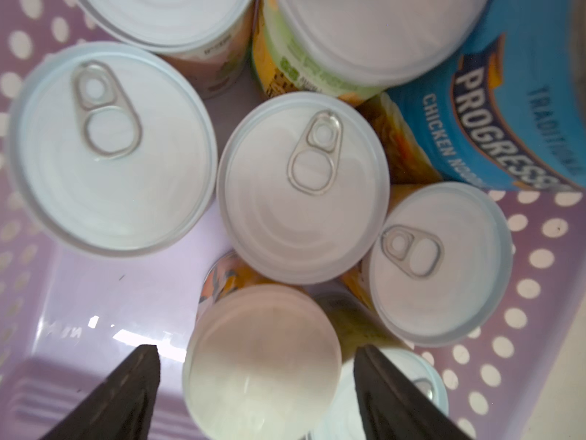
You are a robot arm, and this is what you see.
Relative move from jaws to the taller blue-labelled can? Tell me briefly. It needs 3.0 inches right, 3.2 inches up and 0.7 inches forward.
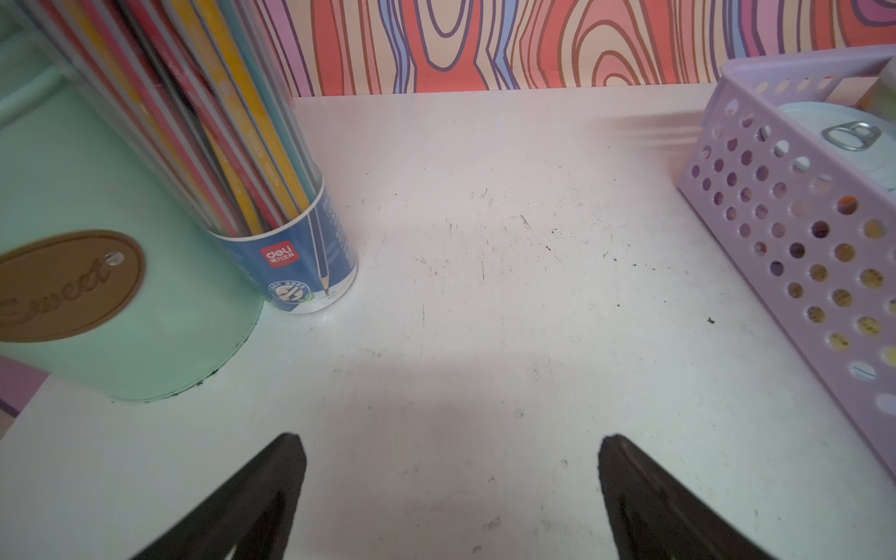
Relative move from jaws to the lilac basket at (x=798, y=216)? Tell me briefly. It needs 7.3 inches right, 1.5 inches up and 3.9 inches forward.
